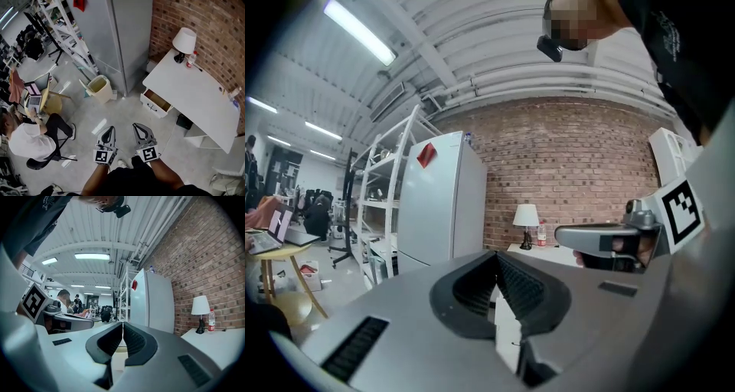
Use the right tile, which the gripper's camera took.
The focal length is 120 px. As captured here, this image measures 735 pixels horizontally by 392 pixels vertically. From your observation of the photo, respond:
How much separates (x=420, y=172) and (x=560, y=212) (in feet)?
3.87

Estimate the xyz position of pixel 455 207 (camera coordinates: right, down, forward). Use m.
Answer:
(-0.205, 0.073, 0.643)

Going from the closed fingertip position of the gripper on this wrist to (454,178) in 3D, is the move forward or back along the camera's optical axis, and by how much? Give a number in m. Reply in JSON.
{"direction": "forward", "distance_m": 0.514}

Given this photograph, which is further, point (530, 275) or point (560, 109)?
point (560, 109)

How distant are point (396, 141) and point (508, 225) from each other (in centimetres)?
171.8

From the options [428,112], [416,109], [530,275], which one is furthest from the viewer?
[428,112]

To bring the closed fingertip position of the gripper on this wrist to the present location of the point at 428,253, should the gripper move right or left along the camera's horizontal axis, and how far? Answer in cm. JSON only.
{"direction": "left", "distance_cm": 37.9}

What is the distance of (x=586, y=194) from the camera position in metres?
0.91

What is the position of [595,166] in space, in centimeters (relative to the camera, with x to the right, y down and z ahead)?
(103.2, -28.7, 90.7)

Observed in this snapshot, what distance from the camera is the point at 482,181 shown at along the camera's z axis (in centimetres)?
104.5

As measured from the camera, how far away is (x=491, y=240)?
1.11 metres

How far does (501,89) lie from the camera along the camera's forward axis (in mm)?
1129

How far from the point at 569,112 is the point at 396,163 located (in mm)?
1867

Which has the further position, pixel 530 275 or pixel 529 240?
pixel 529 240

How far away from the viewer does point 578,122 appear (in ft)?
3.32

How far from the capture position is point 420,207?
664 mm

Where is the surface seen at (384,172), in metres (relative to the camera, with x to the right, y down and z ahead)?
(-1.315, -0.278, 1.108)

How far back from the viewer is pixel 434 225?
0.61 meters

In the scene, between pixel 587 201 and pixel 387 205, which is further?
pixel 587 201

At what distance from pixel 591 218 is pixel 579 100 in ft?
4.86

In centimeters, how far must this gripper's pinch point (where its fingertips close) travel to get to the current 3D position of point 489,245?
109.6

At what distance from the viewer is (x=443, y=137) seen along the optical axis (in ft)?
2.31

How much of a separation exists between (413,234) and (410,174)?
0.43 m

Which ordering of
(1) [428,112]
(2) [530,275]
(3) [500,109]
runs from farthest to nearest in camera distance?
(1) [428,112], (3) [500,109], (2) [530,275]

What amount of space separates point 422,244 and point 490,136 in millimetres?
1306

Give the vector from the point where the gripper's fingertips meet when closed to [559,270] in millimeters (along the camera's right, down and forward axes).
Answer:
(36, -4, -49)

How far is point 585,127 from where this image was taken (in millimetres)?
981
